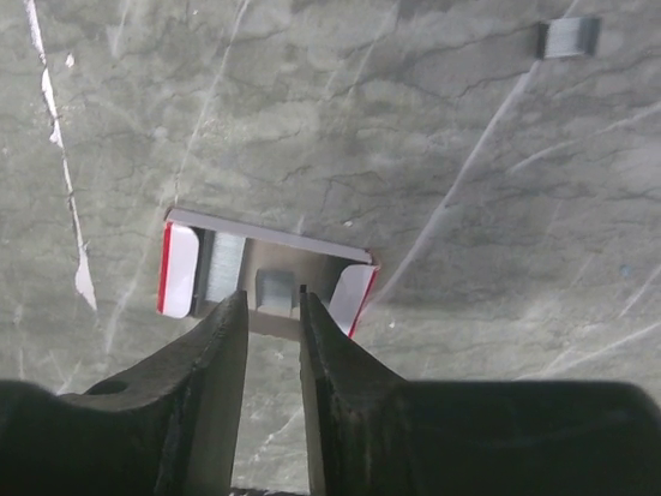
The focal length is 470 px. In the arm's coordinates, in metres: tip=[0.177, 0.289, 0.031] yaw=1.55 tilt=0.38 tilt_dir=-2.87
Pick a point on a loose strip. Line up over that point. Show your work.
Loose strip: pixel (569, 37)
Going straight down, the gripper lands at: (280, 273)
Error right in the image ~ 0.077 m
Error up in the image ~ 0.076 m
Image right, in the arm's axes = (cos(yaw), sin(yaw)) = (cos(1.55), sin(1.55)) = (0.021, 1.000)
Image up, in the arm's axes = (-sin(yaw), cos(yaw)) = (-1.000, 0.021)
Move = error right * image right + error up * image up = 0.077 * (0.021, 1.000) + 0.076 * (-1.000, 0.021) = (-0.074, 0.079) m
New position = tip + move = (0.177, 0.289) + (-0.074, 0.079) = (0.103, 0.368) m
Length of the move = sqrt((-0.074)**2 + 0.079**2) = 0.108 m
Lined up before the move (within 0.02 m)? 0.108 >= 0.02, so no
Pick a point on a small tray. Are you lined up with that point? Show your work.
Small tray: pixel (182, 272)
Going straight down, the gripper lands at: (280, 273)
Error right in the image ~ -0.030 m
Error up in the image ~ 0.004 m
Image right, in the arm's axes = (cos(yaw), sin(yaw)) = (cos(1.55), sin(1.55)) = (0.021, 1.000)
Image up, in the arm's axes = (-sin(yaw), cos(yaw)) = (-1.000, 0.021)
Move = error right * image right + error up * image up = -0.030 * (0.021, 1.000) + 0.004 * (-1.000, 0.021) = (-0.005, -0.030) m
New position = tip + move = (0.177, 0.289) + (-0.005, -0.030) = (0.172, 0.259) m
Length of the move = sqrt((-0.005)**2 + (-0.030)**2) = 0.030 m
Lined up (within 0.02 m)? 0.030 >= 0.02, so no
